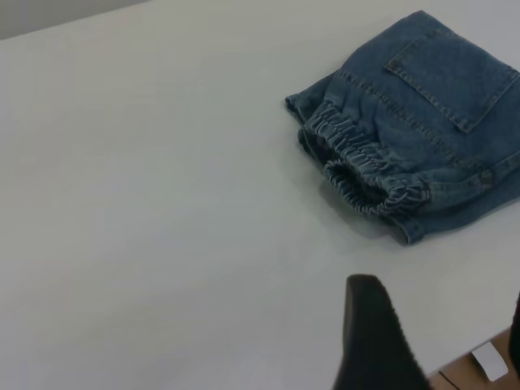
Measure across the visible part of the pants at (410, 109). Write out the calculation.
Physical size ~ 24.2 cm
Edge pixels: (365, 44), (483, 215)
Size in pixels = sqrt((483 - 365)**2 + (215 - 44)**2) = 208 px
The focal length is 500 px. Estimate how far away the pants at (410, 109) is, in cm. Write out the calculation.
Depth = focal length * physical size / size in pixels = 500 * 24.2 / 208 = 58.2 cm
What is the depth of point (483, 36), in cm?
69.0
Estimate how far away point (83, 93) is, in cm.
59.9
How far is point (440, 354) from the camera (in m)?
0.456
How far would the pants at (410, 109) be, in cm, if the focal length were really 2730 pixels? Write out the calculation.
Depth = focal length * physical size / size in pixels = 2730 * 24.2 / 208 = 317.6 cm
